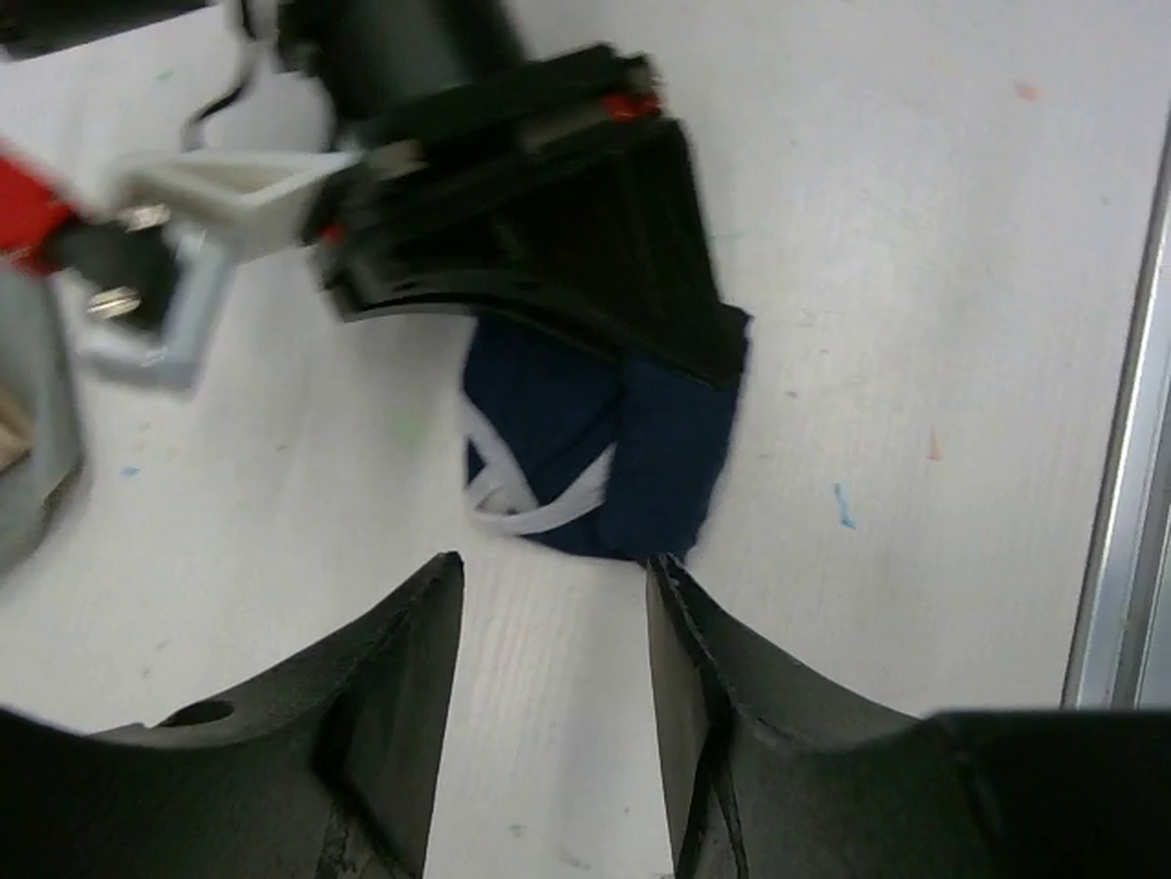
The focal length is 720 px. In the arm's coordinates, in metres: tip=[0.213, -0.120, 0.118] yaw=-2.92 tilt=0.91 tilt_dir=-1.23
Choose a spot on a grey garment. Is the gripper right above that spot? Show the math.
Grey garment: pixel (33, 365)
Going straight down, the gripper lands at: (607, 536)
Error right in the picture ≈ -0.227 m
Error up in the picture ≈ 0.062 m
Picture right, in the arm's axes = (cos(yaw), sin(yaw)) = (cos(-2.92), sin(-2.92)) = (-0.976, -0.220)
Picture up, in the arm's axes = (-sin(yaw), cos(yaw)) = (0.220, -0.976)
Move = error right × picture right + error up × picture up = -0.227 × (-0.976, -0.220) + 0.062 × (0.220, -0.976) = (0.235, -0.011) m
Target = tip + move = (0.213, -0.120) + (0.235, -0.011) = (0.448, -0.131) m
Distance to move = √(0.235² + (-0.011)²) = 0.235 m
Lined up (within 0.02 m)? 0.235 ≥ 0.02, so no
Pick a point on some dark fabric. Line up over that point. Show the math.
Dark fabric: pixel (558, 403)
Going straight down, the gripper lands at: (607, 536)
Error right in the picture ≈ -0.019 m
Error up in the picture ≈ 0.045 m
Picture right, in the arm's axes = (cos(yaw), sin(yaw)) = (cos(-2.92), sin(-2.92)) = (-0.976, -0.220)
Picture up, in the arm's axes = (-sin(yaw), cos(yaw)) = (0.220, -0.976)
Move = error right × picture right + error up × picture up = -0.019 × (-0.976, -0.220) + 0.045 × (0.220, -0.976) = (0.028, -0.040) m
Target = tip + move = (0.213, -0.120) + (0.028, -0.040) = (0.241, -0.160) m
Distance to move = √(0.028² + (-0.040)²) = 0.049 m
Lined up already (within 0.02 m)? 0.049 ≥ 0.02, so no
